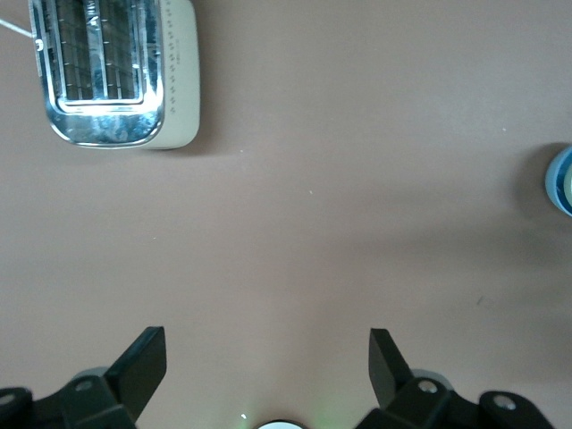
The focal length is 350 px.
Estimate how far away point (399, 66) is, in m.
0.566
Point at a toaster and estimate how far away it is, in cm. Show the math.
Location: (114, 71)
Edges: (39, 74), (198, 74)
Size in pixels = 198 - 39 = 159 px
Real size ≈ 20.7 cm
Depth = focal length · real size / size in pixels = 350 · 20.7 / 159 = 45.6 cm
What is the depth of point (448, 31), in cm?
55.4
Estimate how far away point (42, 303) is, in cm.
66.3
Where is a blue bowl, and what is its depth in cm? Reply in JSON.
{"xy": [556, 179], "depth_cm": 53.3}
